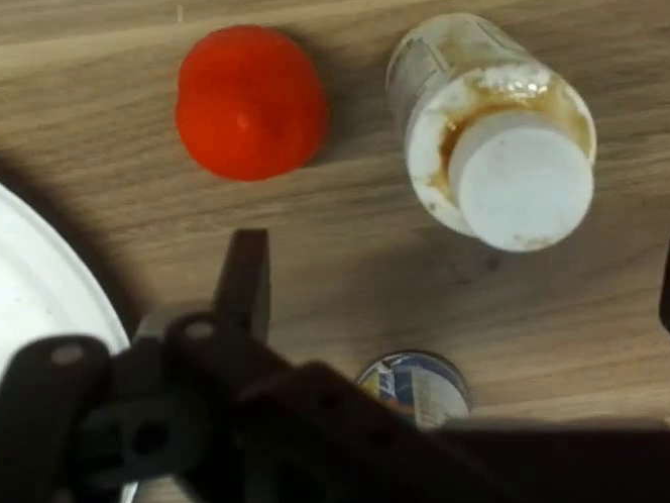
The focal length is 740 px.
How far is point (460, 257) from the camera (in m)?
0.258
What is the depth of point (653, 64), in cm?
23.4
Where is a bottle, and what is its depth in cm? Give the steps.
Position in the image: (489, 111)
Edges: (428, 210), (543, 64)
Size in the image = √((543 − 428)² + (210 − 64)²) = 186 px
Physical size ≈ 4.1 cm
Depth = focal length × physical size / size in the image = 740 × 4.1 / 186 = 16.3 cm
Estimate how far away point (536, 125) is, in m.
0.143
